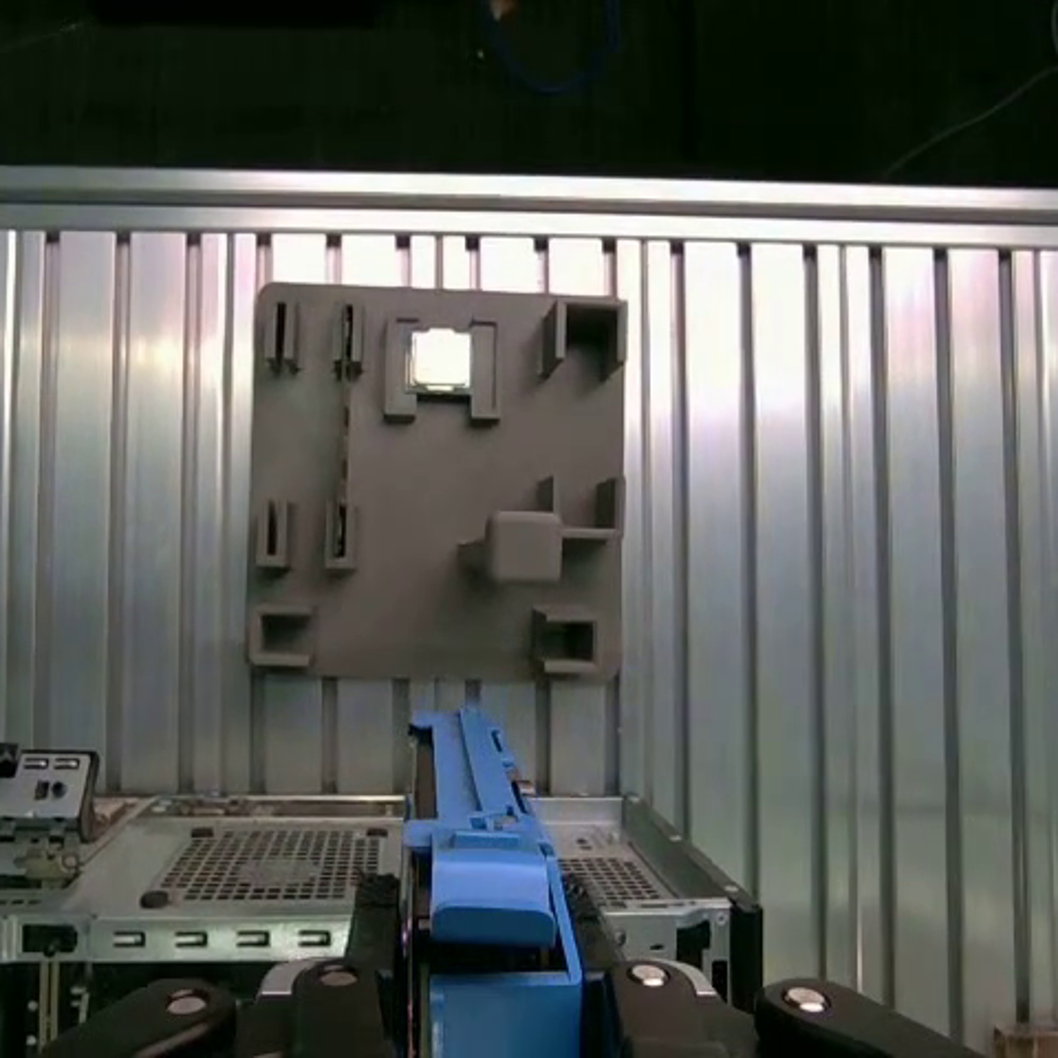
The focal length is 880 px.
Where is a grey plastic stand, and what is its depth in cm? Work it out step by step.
Pixel: (437, 519)
Opposite edges: (433, 677), (442, 293)
Size in pixels = sqrt((442 - 433)^2 + (677 - 293)^2) = 384 px
Actual size: about 21.2 cm
Distance from the camera = focal length * actual size / size in pixels = 880 * 21.2 / 384 = 48.6 cm
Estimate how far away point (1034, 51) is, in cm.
138.8
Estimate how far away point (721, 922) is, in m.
0.323
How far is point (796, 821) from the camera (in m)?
0.494
